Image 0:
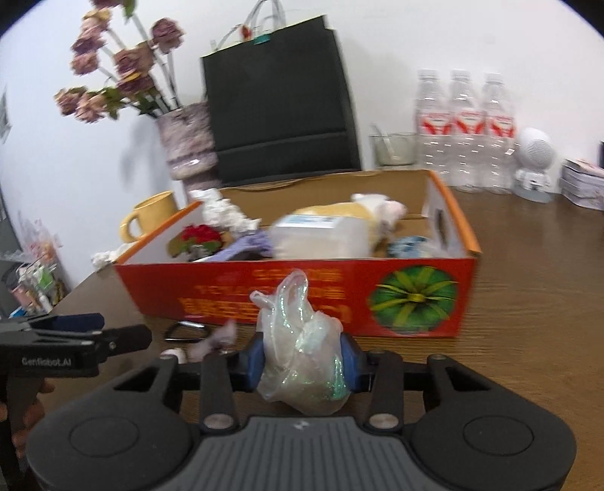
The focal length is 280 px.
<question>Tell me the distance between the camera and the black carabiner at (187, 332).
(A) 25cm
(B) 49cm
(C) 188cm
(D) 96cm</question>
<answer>A</answer>
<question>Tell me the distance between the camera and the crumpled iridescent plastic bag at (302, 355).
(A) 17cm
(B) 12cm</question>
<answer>B</answer>
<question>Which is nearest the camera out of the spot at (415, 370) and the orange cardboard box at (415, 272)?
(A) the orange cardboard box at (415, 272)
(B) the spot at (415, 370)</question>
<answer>B</answer>
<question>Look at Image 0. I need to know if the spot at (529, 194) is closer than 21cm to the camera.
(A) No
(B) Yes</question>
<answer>A</answer>
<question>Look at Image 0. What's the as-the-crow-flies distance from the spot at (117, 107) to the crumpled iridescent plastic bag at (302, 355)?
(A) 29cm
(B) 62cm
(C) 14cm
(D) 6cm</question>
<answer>B</answer>
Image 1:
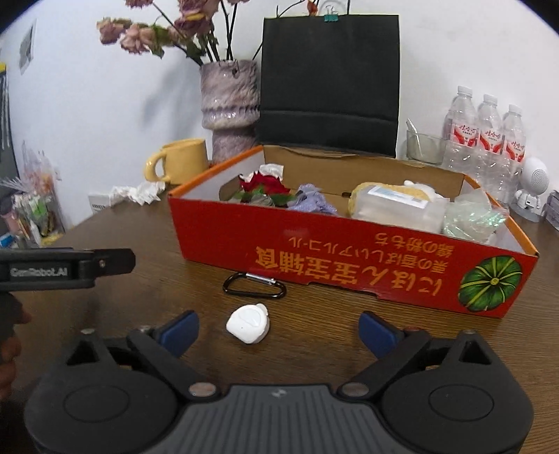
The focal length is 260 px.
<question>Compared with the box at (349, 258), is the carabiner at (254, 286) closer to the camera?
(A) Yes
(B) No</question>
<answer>B</answer>
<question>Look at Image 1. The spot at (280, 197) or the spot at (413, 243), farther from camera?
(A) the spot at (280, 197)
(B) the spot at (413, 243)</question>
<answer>A</answer>
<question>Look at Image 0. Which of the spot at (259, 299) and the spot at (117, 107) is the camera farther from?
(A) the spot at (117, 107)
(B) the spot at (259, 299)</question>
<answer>A</answer>
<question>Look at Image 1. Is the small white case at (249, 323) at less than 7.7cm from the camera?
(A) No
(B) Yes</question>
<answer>A</answer>
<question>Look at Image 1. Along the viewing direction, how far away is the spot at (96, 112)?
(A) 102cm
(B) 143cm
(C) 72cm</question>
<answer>C</answer>
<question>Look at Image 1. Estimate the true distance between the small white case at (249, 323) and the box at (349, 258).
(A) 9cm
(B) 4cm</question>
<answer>A</answer>
